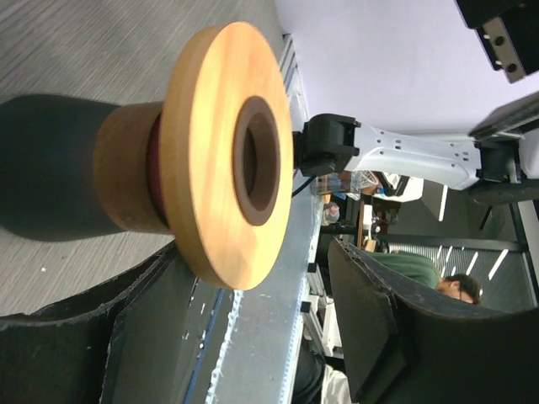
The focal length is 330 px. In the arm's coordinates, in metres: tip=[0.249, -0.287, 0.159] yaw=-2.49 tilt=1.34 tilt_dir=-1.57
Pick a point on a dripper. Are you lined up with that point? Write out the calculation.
Dripper: pixel (223, 151)
Where the gripper would land if lowered straight down: (250, 243)
Error right in the picture ~ -0.029 m
Error up in the picture ~ 0.037 m
Picture right, in the arm's axes = (cos(yaw), sin(yaw)) = (cos(-2.49), sin(-2.49)) = (-0.795, -0.606)
Picture up, in the arm's axes = (-sin(yaw), cos(yaw)) = (0.606, -0.795)
Move = error right * picture right + error up * picture up = -0.029 * (-0.795, -0.606) + 0.037 * (0.606, -0.795) = (0.045, -0.012) m
New position = tip + move = (0.249, -0.287) + (0.045, -0.012) = (0.294, -0.299) m
Distance to move = sqrt(0.045**2 + (-0.012)**2) = 0.047 m
Lined up (within 0.02 m)? 0.047 >= 0.02, so no
